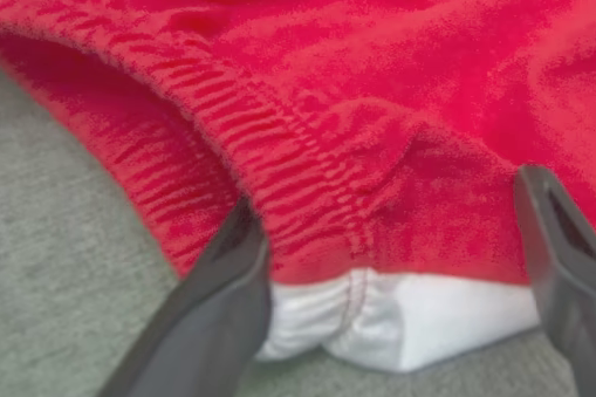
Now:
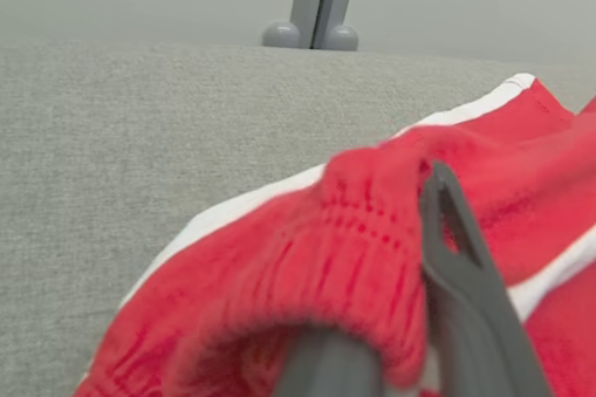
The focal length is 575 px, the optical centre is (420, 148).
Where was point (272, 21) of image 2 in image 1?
out of view
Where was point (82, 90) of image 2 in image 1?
out of view
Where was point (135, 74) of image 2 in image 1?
out of view
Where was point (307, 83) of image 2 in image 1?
out of view
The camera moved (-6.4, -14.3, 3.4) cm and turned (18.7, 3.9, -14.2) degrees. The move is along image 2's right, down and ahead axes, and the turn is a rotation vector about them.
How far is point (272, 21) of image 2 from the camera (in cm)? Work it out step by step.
In image 1: out of view, so can't triangulate
Depth ≈ 60.9 cm
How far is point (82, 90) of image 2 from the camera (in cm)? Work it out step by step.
In image 1: out of view, so can't triangulate
Depth ≈ 24.7 cm
